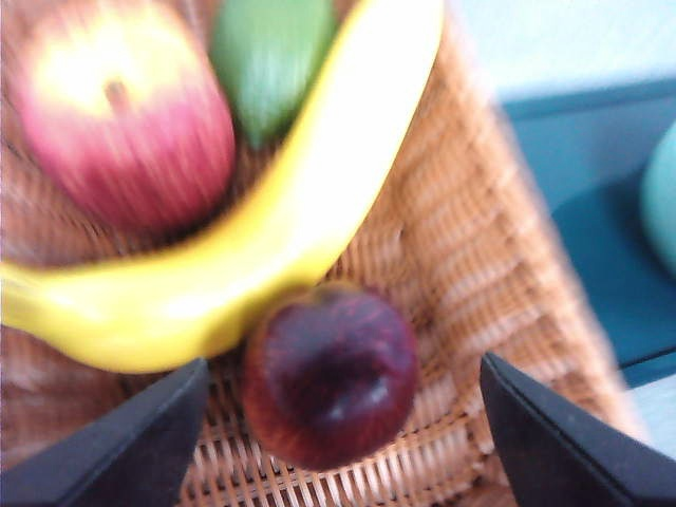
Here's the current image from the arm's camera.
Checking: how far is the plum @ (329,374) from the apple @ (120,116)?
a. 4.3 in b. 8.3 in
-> a. 4.3 in
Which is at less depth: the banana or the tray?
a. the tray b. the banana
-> b. the banana
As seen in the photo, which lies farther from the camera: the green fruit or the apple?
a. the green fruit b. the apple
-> a. the green fruit
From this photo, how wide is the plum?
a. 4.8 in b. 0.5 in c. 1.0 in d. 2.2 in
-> d. 2.2 in
